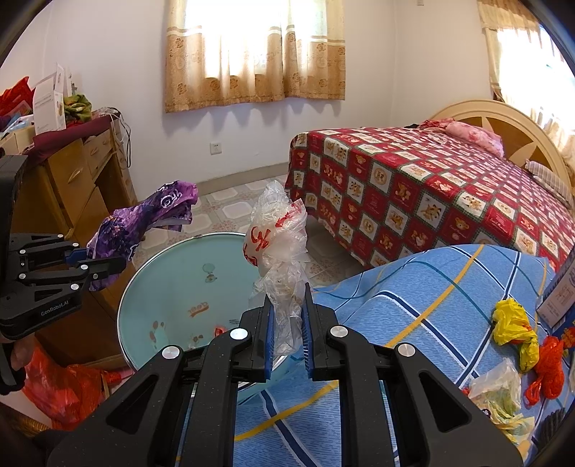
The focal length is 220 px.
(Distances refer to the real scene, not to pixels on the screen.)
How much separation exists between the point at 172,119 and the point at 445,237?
5.312 ft

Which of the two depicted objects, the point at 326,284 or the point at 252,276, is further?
the point at 326,284

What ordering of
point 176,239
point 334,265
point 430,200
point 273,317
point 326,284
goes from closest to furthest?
point 273,317, point 430,200, point 326,284, point 334,265, point 176,239

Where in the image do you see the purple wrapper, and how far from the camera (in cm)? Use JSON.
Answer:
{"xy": [144, 218], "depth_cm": 17.7}

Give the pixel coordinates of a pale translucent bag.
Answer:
[500,392]

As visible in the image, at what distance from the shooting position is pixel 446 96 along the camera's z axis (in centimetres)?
153.6

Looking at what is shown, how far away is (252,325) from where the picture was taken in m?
0.082

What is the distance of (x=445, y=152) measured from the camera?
822 mm

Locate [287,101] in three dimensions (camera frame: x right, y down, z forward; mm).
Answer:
(26, -1107, 1586)

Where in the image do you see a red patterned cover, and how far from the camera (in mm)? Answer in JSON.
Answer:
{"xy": [431, 193], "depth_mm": 495}

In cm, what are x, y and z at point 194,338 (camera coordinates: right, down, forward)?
(-16.1, 18.3, 34.4)

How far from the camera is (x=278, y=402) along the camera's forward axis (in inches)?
5.54

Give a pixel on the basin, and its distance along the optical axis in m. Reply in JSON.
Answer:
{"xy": [173, 287], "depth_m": 0.297}

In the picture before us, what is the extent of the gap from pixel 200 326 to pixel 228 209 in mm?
1212

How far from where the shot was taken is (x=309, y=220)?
135.1 cm

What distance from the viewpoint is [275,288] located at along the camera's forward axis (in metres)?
0.106

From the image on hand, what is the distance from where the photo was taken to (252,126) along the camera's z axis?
5.182 ft

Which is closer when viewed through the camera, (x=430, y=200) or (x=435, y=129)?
(x=430, y=200)

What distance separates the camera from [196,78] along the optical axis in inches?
42.99

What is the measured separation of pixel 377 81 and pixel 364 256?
7.225 ft

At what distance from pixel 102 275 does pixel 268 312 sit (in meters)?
0.158

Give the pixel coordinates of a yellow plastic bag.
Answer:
[514,331]

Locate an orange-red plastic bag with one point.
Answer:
(548, 366)
